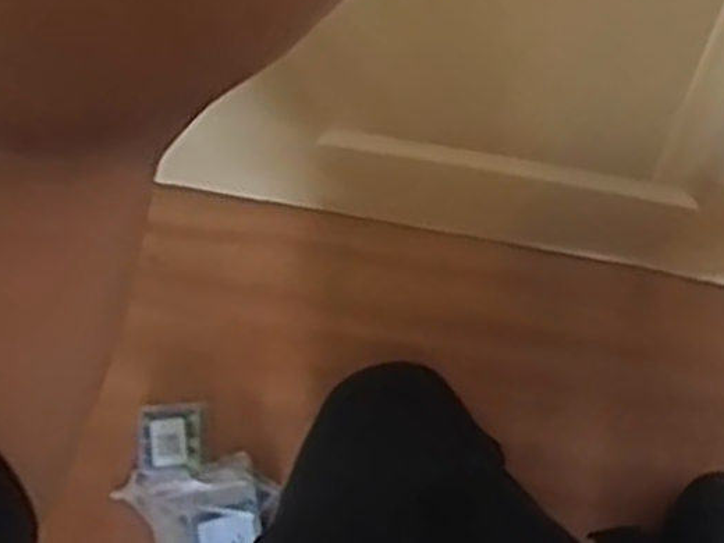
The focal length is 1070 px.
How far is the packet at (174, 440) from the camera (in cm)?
94.6
